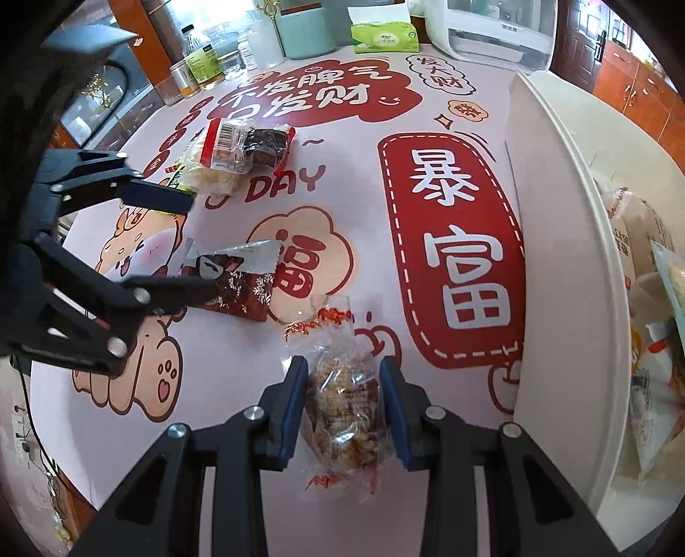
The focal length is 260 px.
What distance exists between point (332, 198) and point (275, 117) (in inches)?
7.06

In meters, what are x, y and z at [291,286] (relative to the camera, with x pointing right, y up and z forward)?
(-0.032, 0.005, 0.160)

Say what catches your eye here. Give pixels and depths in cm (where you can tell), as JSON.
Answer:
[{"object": "green tissue box", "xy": [383, 36]}, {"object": "teal container", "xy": [304, 34]}, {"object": "red label", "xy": [239, 149], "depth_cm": 19.1}, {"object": "white bin", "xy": [569, 222]}, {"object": "white appliance", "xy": [492, 30]}]

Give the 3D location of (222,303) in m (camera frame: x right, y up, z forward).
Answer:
(-0.076, -0.005, 0.152)

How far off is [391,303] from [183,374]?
5.64 inches

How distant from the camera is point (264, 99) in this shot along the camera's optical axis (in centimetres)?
29.6

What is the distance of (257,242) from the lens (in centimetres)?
16.6

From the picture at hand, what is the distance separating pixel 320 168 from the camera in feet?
0.659

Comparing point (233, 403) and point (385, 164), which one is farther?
point (385, 164)

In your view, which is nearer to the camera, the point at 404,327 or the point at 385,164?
the point at 404,327

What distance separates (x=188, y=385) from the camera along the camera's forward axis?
14.4 centimetres

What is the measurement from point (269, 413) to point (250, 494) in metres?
0.034

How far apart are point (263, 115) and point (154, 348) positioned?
0.295 m

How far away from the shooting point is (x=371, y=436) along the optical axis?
0.092 meters

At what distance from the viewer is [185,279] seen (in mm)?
113

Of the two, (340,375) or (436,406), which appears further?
(340,375)

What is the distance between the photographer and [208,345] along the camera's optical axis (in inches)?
6.01

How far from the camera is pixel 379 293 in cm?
15.0
